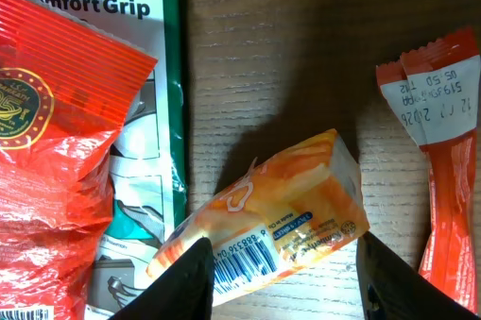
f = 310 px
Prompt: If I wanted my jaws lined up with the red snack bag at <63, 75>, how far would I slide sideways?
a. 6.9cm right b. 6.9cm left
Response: b

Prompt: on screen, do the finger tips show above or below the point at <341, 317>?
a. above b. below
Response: a

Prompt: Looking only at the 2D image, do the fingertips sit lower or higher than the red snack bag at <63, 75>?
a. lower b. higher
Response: a

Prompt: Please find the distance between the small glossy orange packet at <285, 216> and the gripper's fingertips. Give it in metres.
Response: 0.016m

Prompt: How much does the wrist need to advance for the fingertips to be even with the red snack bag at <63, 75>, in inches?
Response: 1.0in

